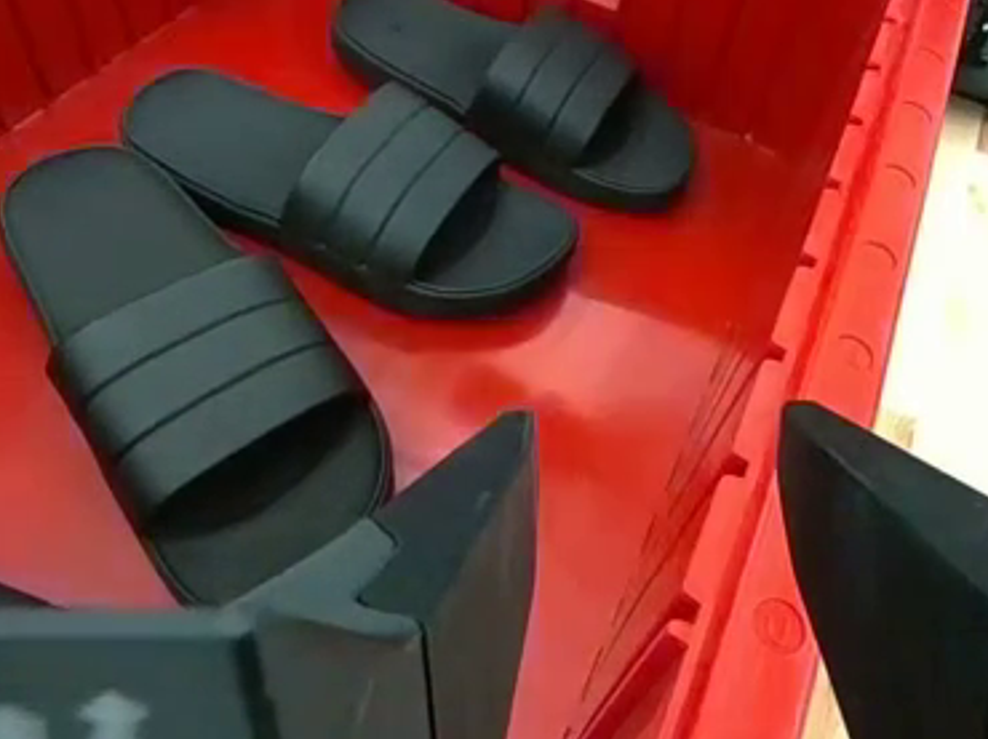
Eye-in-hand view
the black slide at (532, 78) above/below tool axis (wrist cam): up by 0.7 cm
